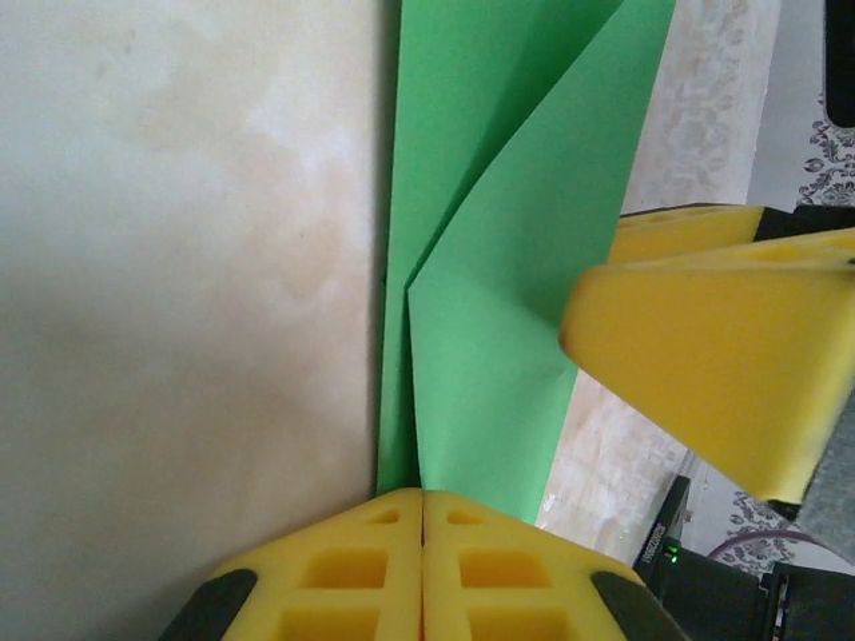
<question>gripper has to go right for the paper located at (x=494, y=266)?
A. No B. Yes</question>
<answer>B</answer>
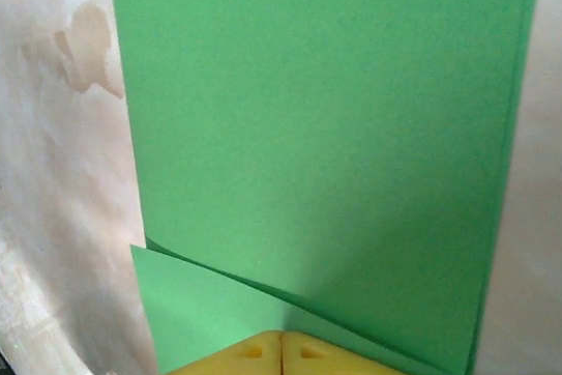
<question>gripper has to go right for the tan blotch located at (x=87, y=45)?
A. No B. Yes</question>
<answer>A</answer>
